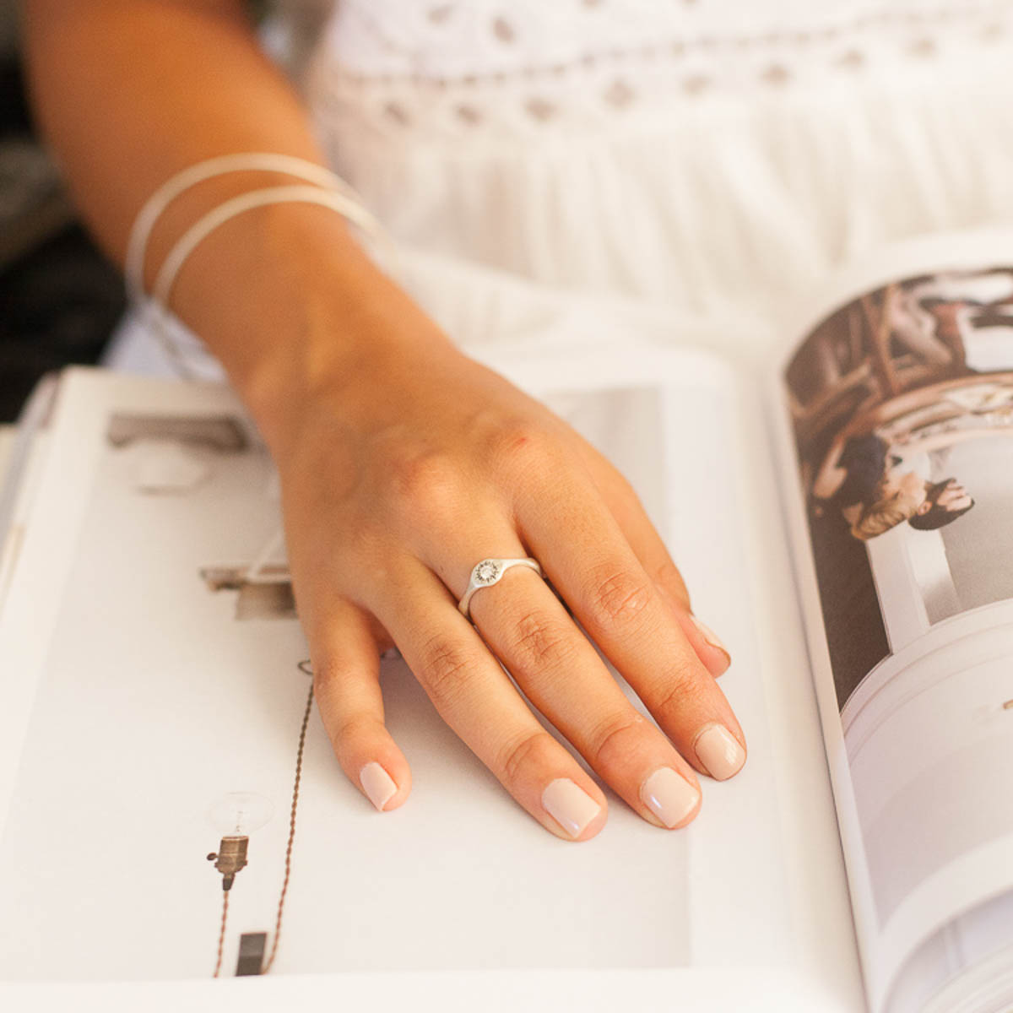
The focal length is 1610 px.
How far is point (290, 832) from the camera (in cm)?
34.8
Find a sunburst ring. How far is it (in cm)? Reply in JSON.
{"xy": [491, 577], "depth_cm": 37.1}
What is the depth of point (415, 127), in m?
0.535
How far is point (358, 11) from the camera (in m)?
0.515
